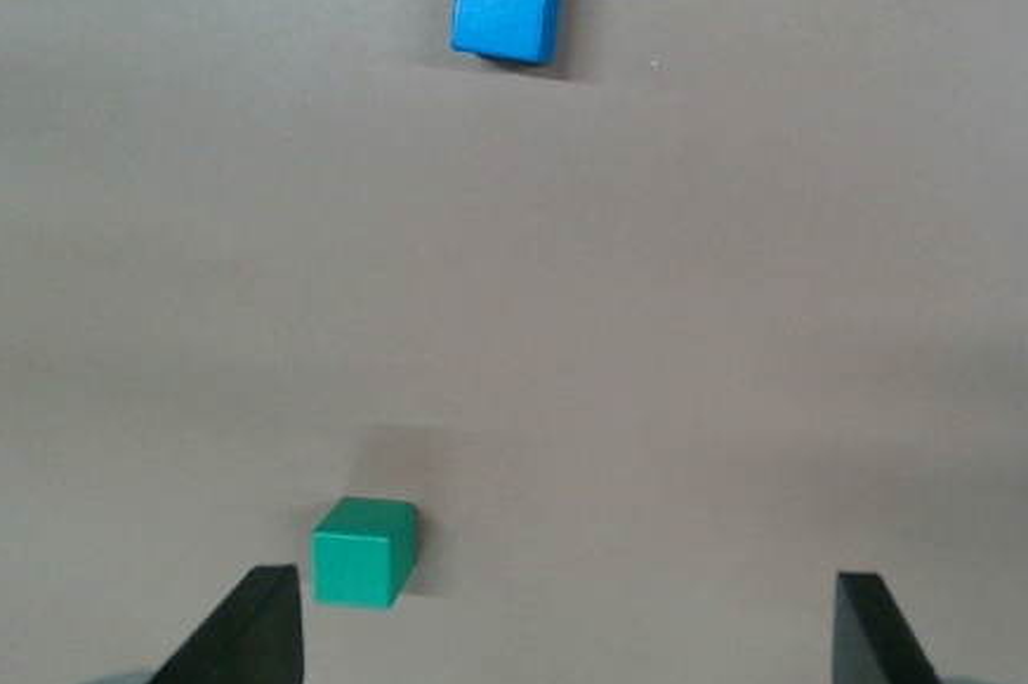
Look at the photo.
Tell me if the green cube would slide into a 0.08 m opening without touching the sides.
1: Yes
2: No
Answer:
1
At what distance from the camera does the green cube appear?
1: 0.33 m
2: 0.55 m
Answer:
2
